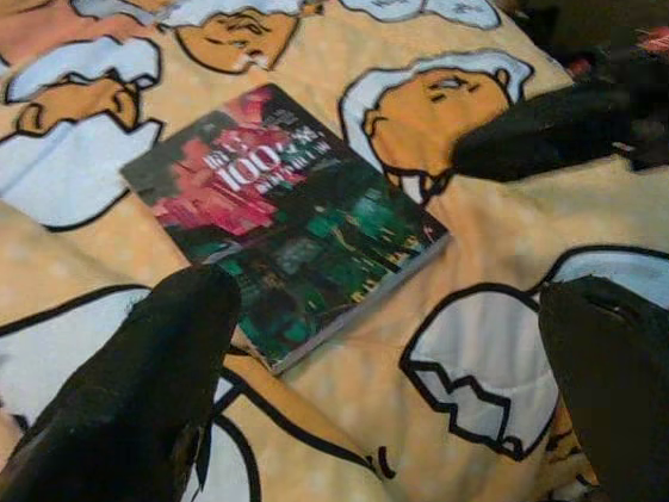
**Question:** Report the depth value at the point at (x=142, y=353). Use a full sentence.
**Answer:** In camera coordinates, the point at (x=142, y=353) has a depth of 6.7 cm.

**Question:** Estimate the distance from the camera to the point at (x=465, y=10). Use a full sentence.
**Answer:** In this image, the depth of the point at (x=465, y=10) is roughly 51.2 cm.

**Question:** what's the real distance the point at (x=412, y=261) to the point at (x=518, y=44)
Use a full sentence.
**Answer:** Measured point to point, the point at (x=412, y=261) and the point at (x=518, y=44) are 29.8 cm apart.

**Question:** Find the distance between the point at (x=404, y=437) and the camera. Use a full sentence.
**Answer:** Looking through the camera, the point at (x=404, y=437) is about 28.7 cm away.

